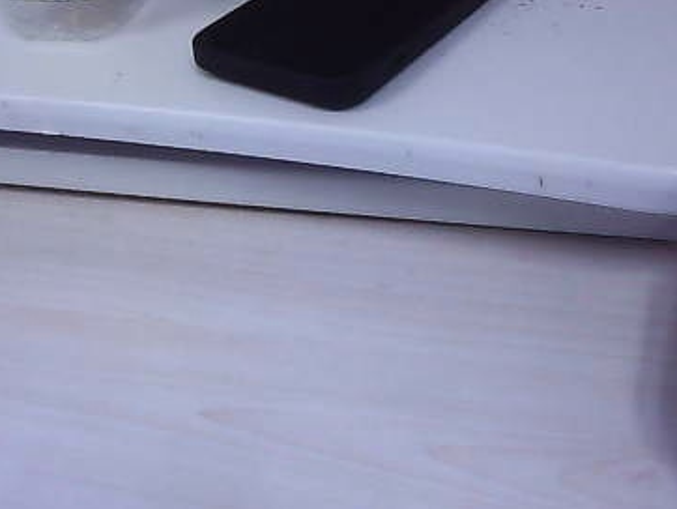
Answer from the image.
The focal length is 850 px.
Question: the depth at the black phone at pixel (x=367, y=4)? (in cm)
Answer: 36.3

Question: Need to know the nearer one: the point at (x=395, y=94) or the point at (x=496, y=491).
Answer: point at (x=496, y=491)

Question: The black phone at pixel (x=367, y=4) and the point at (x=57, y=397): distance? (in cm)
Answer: 20.3

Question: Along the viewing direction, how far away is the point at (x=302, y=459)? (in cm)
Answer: 26.8

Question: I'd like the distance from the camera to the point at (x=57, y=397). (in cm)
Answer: 29.2

